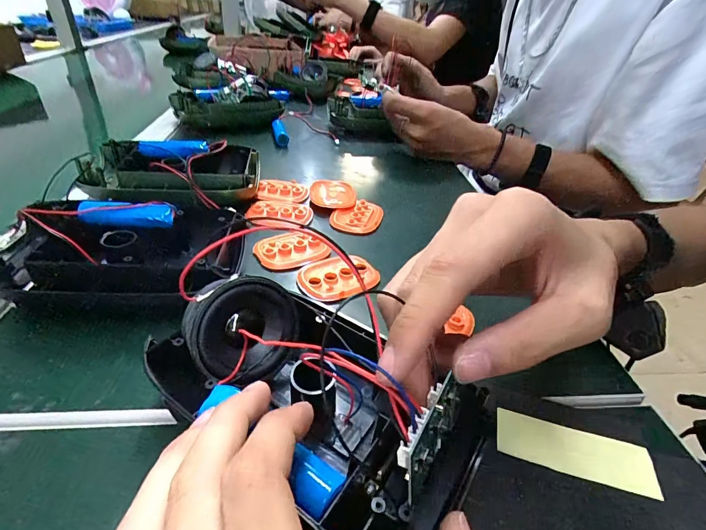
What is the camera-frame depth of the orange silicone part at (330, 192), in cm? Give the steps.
Edge pixels: (309, 193), (356, 196)
Real size parallel to the image plane ≈ 5.1 cm
Size in the image = √((356 − 309)² + (196 − 193)²) = 47 px
Focal length ≈ 380 px
Distance from the camera = focal length × real size ÷ size in the image = 380 × 5.1 ÷ 47 = 41.2 cm
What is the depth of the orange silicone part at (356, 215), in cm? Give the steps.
Edge pixels: (329, 217), (383, 217)
Real size parallel to the image plane ≈ 5.3 cm
Size in the image = 383 − 329 = 54 px
Distance from the camera = focal length × real size ÷ size in the image = 380 × 5.3 ÷ 54 = 37.3 cm
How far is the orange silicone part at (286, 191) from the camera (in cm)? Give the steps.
Edge pixels: (257, 188), (308, 193)
Real size parallel to the image plane ≈ 5.5 cm
Size in the image = √((308 − 257)² + (193 − 188)²) = 51 px
Distance from the camera = focal length × real size ÷ size in the image = 380 × 5.5 ÷ 51 = 41.0 cm
